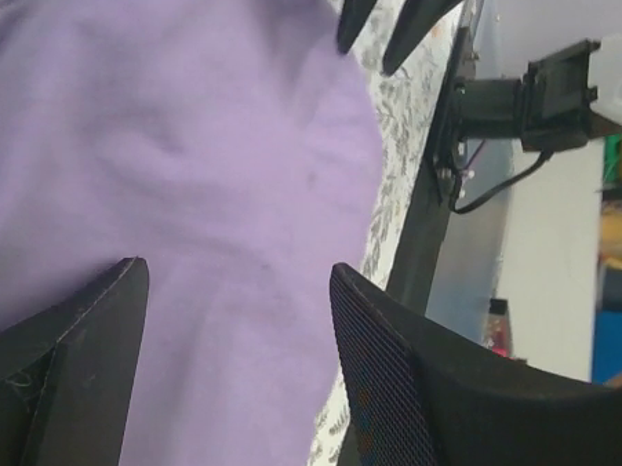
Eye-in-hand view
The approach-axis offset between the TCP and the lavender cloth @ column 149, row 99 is 3.8cm.
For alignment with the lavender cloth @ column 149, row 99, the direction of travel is left.
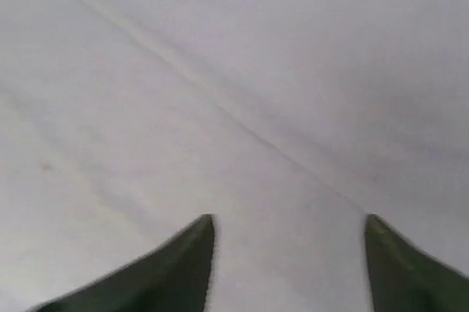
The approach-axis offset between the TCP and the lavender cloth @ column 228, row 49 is 13.6cm.
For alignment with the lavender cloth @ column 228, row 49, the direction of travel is left.
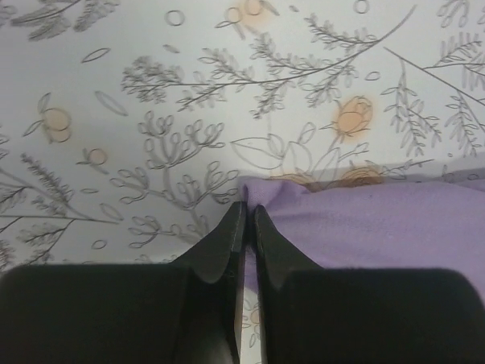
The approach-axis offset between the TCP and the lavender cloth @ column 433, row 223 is 1.0cm.
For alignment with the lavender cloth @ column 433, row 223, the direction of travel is right.
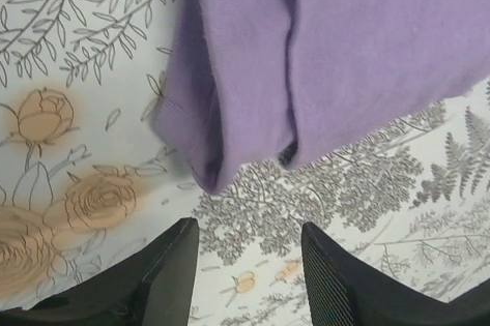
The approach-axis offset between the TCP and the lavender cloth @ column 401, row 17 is 7.3cm.
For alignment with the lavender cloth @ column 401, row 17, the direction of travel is right.
